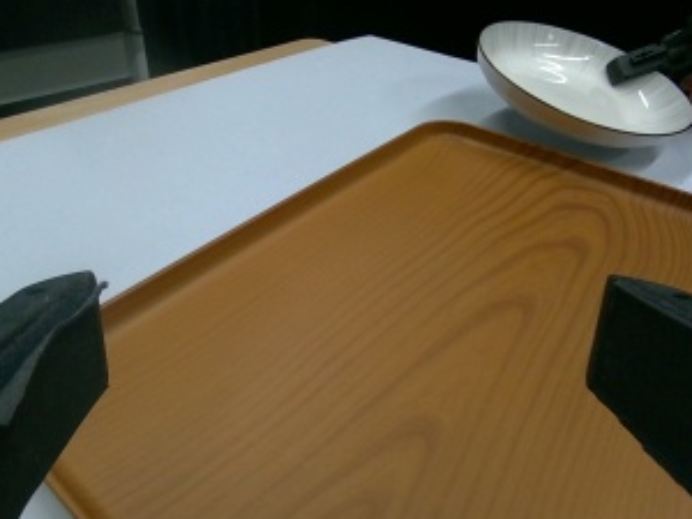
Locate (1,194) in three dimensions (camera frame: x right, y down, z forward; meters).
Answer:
(-0.227, -0.043, 0.308)

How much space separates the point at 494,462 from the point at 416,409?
34mm

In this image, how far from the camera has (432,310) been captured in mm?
256

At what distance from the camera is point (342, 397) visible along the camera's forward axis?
20.8 cm

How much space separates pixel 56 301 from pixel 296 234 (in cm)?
22.9

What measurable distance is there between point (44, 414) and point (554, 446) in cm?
18.9

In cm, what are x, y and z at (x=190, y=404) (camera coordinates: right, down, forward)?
(-6.3, 5.9, 19.7)

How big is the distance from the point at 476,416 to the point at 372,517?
0.205 ft

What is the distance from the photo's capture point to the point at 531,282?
28.1 cm

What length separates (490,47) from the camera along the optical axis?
0.46 m

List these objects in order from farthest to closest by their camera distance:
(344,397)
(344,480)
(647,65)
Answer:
1. (647,65)
2. (344,397)
3. (344,480)

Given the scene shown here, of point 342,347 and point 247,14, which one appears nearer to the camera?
point 342,347

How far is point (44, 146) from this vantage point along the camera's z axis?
0.37m

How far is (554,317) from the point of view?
26.1 cm

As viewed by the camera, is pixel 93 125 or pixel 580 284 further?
pixel 93 125

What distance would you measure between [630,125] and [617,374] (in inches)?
16.84

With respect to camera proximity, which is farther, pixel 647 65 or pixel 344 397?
pixel 647 65

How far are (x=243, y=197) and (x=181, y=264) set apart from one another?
0.307ft

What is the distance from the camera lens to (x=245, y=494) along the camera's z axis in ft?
0.56

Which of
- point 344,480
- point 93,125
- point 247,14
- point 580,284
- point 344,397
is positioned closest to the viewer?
point 344,480

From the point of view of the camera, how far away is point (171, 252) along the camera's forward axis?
27.7 centimetres

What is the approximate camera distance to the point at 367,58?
0.60m

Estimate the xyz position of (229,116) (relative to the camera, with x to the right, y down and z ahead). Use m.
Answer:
(-0.104, -0.127, 0.438)
